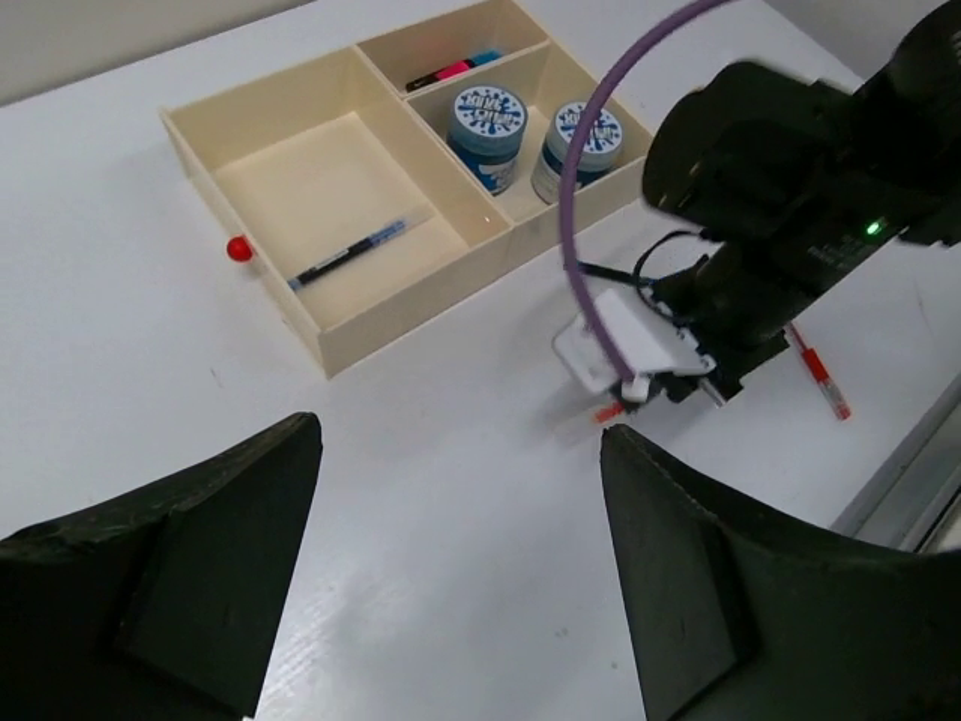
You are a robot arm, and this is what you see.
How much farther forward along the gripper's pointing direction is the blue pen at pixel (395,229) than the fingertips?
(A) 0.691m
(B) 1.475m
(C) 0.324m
C
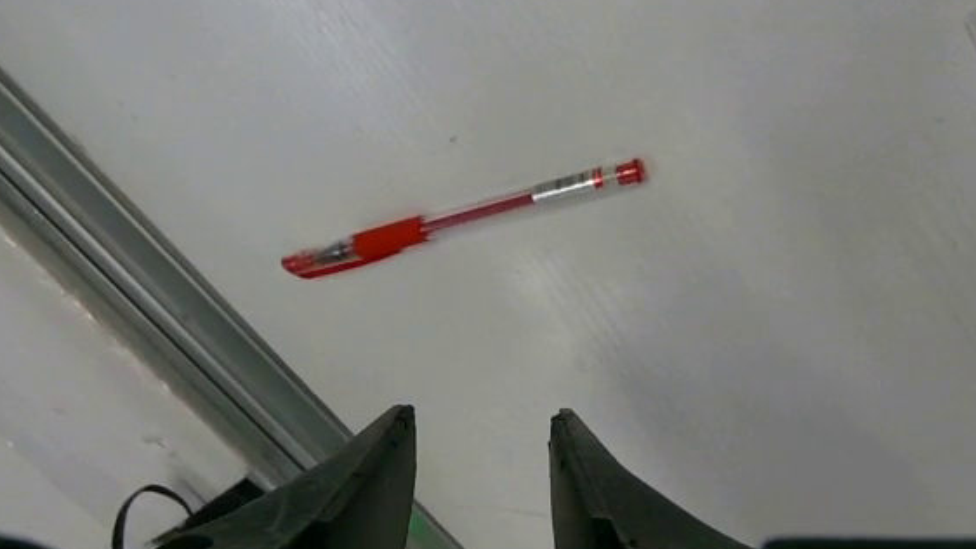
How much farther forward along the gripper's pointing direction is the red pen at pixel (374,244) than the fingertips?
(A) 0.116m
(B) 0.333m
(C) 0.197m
A
